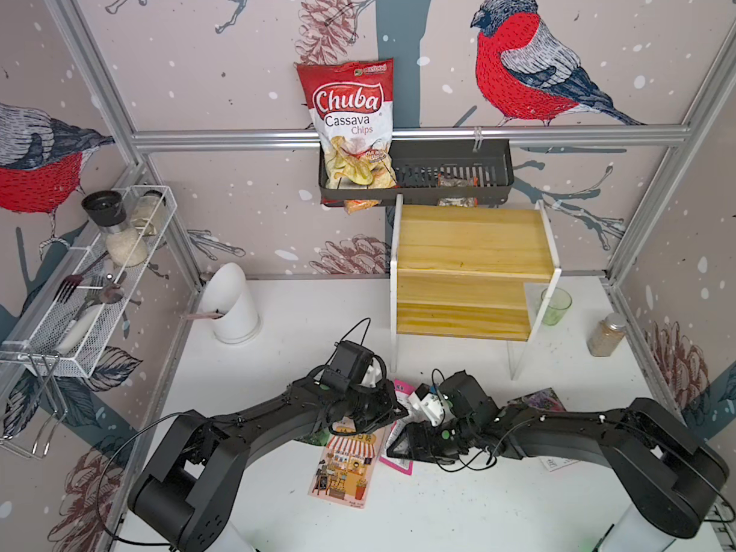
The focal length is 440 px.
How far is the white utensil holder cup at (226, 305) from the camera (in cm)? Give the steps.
Edge pixels: (213, 268), (240, 342)
Physical size ≈ 19.1 cm
Size in pixels = sqrt((240 - 213)^2 + (342 - 268)^2) = 79 px
Distance = focal length * physical size / size in pixels = 440 * 19.1 / 79 = 106.4 cm
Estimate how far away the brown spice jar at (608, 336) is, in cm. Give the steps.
Edge pixels: (591, 353), (625, 319)
Physical size ≈ 11.8 cm
Size in pixels = sqrt((625 - 591)^2 + (353 - 319)^2) = 48 px
Distance = focal length * physical size / size in pixels = 440 * 11.8 / 48 = 108.2 cm
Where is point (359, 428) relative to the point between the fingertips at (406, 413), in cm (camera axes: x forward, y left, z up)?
-5.9, 9.1, -1.4
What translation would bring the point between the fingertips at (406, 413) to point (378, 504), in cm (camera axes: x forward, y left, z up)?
-3.3, 5.5, -16.7
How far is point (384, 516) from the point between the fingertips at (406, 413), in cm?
19.5
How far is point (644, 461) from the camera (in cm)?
47.3
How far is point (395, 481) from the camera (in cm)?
86.9
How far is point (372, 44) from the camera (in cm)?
84.1
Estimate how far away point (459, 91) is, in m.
0.915
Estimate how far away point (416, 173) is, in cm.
108.3
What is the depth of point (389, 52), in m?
0.856
